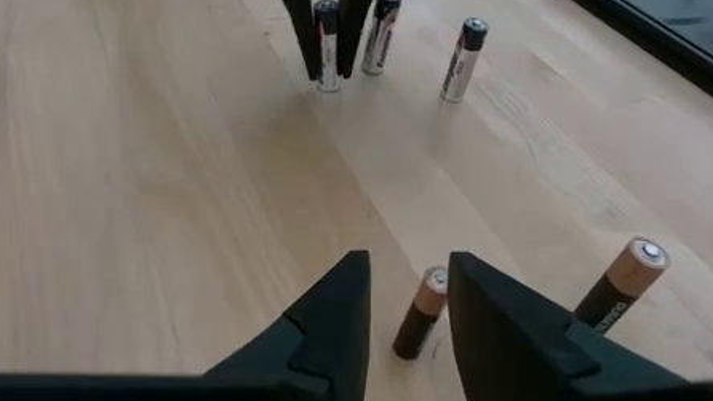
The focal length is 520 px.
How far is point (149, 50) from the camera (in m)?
0.284
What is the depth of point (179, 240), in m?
0.197
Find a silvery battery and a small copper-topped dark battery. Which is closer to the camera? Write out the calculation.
Silvery battery: pixel (475, 26), depth ≈ 27.5 cm
Small copper-topped dark battery: pixel (638, 266), depth ≈ 16.9 cm
Depths: 16.9 < 27.5
Closer to the camera: small copper-topped dark battery
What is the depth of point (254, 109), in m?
0.263
